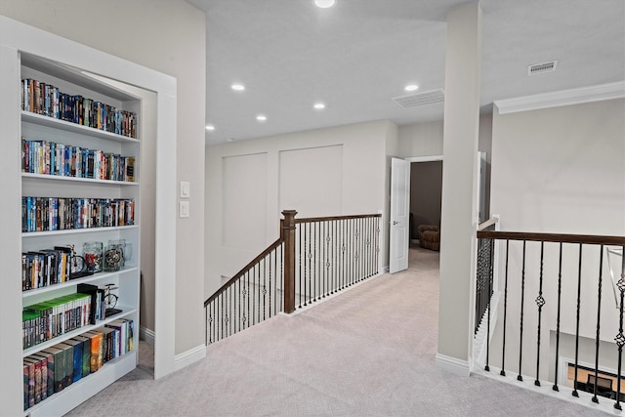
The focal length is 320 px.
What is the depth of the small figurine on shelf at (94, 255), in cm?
207.1
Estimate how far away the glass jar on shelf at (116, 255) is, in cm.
220.3
